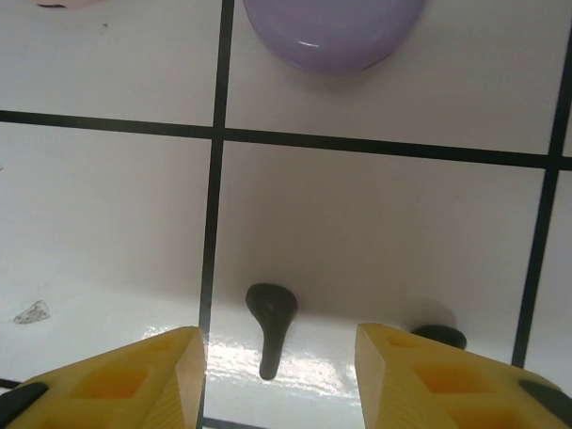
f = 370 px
Question: Is the lilac case near 332,19 positioned less than 4 inches from the arm's fingertips? Reply YES or NO.
Answer: YES

